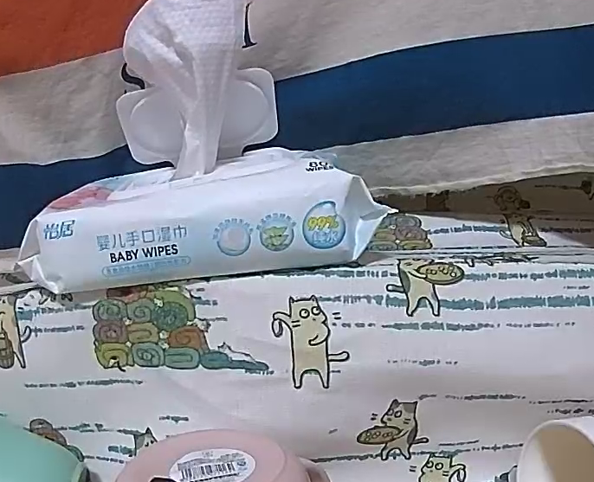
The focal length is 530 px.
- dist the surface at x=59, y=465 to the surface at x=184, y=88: 9 inches
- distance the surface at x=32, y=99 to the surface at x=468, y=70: 12 inches
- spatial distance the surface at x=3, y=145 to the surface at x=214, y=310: 8 inches
